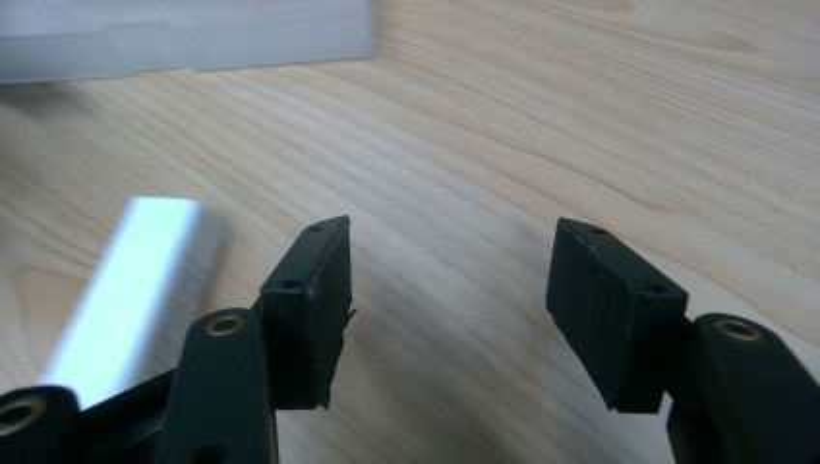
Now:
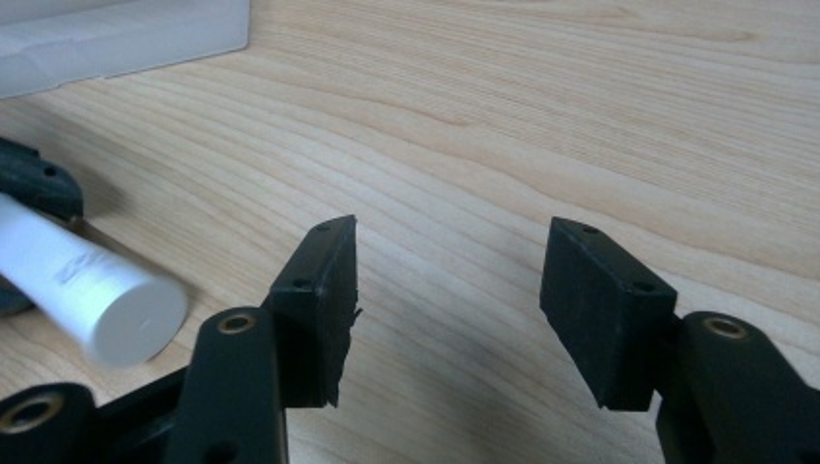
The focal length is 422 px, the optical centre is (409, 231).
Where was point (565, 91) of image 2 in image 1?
[786, 181]
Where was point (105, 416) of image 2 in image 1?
on the gripper
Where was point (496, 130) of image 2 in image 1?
[704, 224]
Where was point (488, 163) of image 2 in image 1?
[700, 271]
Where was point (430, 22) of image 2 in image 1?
[599, 58]
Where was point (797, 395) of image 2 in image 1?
on the gripper
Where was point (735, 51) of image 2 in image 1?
out of view
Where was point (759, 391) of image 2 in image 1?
on the gripper
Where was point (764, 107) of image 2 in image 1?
out of view
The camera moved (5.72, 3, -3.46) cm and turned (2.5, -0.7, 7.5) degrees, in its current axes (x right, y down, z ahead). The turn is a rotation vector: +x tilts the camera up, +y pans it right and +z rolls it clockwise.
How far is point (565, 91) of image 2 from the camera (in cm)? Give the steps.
Same point in image 1: (786, 181)
Lens distortion: small
Without the rotation = (786, 181) rotated by (-2.5, 0.7, -7.5) degrees = (784, 150)
Disparity in x = 784 − 565 = 219 px
Pixels from centre = 784 − 409 = 375 px
Depth = (focal length × move right − pixels from centre × move ahead) ÷ disparity = (422 × 5.72 − 375 × (-3.46)) ÷ 219 = (2413.84 − (-1297.5)) ÷ 219 = 3711.34 ÷ 219 = 16.9 cm
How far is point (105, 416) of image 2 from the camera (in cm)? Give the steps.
Same point in image 1: it moves with the camera, so can't triangulate
Estimated depth ≈ 5.7 cm
